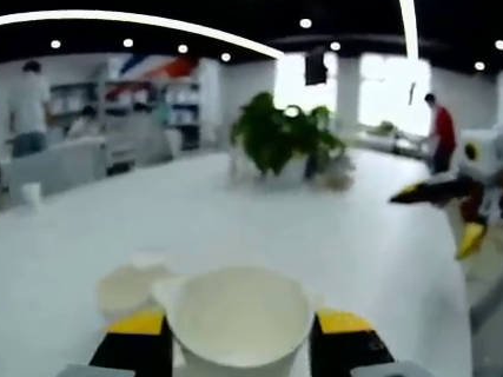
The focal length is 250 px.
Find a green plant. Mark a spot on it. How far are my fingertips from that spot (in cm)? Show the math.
Where the fingertips would meet: pixel (228, 301), depth ≈ 12.4 cm
Green plant: pixel (272, 133), depth ≈ 72.9 cm
Forward = object depth - fingertip depth = 72.9 - 12.4 = 60.5 cm
Right of the fingertips ≈ 12.2 cm
Down from the fingertips ≈ -26.3 cm
Total distance = sqrt(forward^2 + right^2 + down^2) = sqrt(60.5^2 + 12.2^2 + (-26.3)^2) = 67.1 cm
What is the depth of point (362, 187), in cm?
83.2
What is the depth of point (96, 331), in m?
0.265
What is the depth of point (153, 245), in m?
0.481
